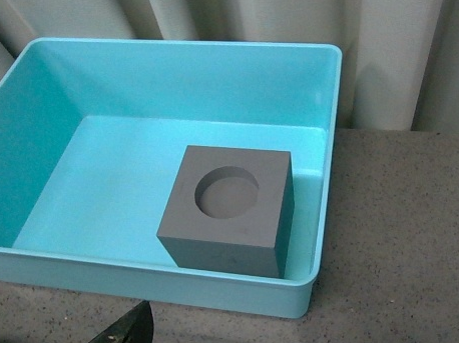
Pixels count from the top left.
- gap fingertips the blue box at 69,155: 43.8 cm.
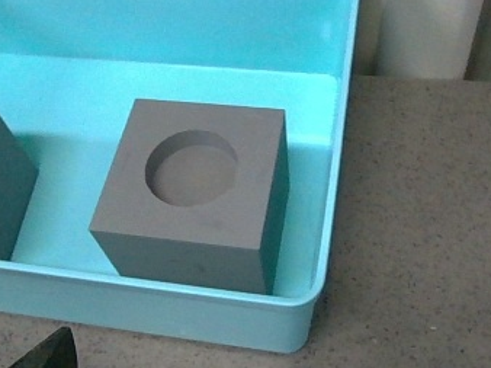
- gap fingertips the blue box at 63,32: 42.0 cm.
